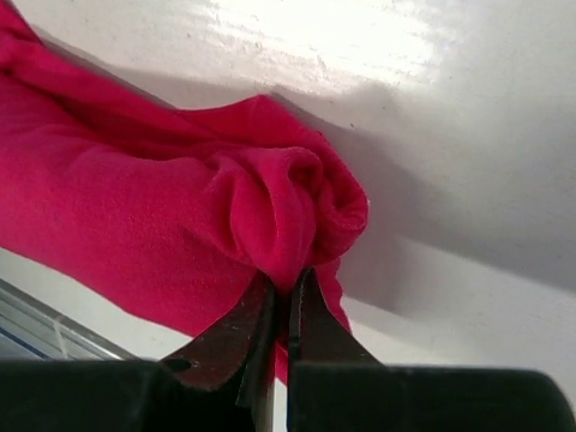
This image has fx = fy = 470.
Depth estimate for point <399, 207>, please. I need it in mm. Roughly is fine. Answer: 161 millimetres
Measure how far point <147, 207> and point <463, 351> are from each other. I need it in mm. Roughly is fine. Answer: 132 millimetres
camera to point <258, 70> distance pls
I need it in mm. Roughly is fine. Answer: 158 millimetres
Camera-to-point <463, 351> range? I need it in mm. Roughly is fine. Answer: 184 millimetres
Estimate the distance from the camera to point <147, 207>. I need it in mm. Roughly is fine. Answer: 146 millimetres
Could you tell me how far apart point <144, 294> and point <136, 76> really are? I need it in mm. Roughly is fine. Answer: 86 millimetres
